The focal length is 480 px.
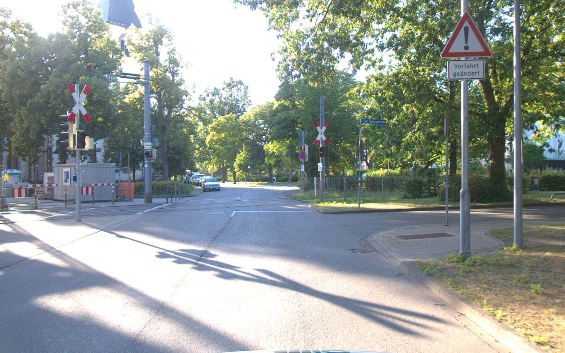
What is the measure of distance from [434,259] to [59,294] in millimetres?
6216

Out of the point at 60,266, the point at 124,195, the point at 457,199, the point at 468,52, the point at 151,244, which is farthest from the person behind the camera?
the point at 124,195

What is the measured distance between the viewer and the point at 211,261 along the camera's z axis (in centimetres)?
890

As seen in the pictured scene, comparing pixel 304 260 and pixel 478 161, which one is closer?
pixel 304 260

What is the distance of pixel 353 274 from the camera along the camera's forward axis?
25.0ft

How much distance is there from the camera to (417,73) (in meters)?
17.5

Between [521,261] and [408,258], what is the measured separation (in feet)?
6.45

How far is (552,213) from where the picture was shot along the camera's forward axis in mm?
16199

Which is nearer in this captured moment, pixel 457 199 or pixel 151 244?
pixel 151 244

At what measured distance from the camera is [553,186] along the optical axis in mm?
36694

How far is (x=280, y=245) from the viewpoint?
11.0m

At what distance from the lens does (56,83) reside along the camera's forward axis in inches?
1577

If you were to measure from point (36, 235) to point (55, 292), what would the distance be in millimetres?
7488

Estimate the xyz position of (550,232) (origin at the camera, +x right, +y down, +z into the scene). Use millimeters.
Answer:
(6130, 1300, 11050)

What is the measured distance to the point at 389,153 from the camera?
926 inches

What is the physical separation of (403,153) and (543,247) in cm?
1428

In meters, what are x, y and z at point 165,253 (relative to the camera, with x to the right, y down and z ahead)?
(-2.54, 1.58, 9.90)

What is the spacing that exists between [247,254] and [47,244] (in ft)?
17.3

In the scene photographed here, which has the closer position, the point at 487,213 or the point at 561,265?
the point at 561,265

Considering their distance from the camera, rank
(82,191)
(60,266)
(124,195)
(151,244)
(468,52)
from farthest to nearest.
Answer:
1. (124,195)
2. (82,191)
3. (151,244)
4. (60,266)
5. (468,52)

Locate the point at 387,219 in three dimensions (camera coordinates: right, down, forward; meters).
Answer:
(3.40, 1.48, 16.01)

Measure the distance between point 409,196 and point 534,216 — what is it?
37.2 feet

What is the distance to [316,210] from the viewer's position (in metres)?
20.6
